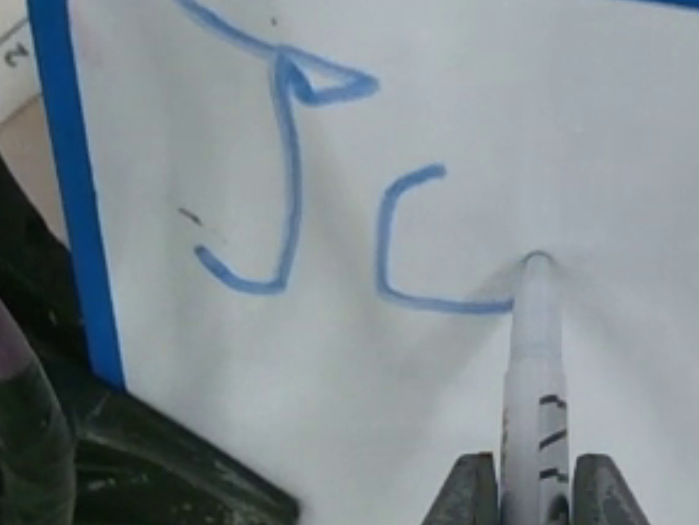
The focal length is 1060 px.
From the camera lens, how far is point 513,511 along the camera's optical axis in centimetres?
11.4

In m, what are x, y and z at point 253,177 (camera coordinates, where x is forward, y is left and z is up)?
(0.186, 0.015, 0.014)

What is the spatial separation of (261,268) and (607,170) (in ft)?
0.214

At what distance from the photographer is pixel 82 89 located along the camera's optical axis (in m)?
0.180

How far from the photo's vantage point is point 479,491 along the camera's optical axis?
11.8 centimetres

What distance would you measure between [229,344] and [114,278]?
0.080ft

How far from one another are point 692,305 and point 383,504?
8.9 cm

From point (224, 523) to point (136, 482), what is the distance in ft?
0.072

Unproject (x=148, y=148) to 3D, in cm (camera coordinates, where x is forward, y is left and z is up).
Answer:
(18.6, 3.1, 1.8)

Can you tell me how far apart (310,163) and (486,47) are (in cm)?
3.7

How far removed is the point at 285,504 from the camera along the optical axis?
9.43 inches

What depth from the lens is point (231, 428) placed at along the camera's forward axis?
230mm

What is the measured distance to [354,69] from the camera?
170 mm

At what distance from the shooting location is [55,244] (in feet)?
0.754

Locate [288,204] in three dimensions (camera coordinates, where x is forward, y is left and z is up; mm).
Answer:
(189, 9, 10)

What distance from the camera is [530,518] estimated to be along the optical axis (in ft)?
0.366

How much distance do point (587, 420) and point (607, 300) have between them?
0.111 feet

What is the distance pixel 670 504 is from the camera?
0.748 ft
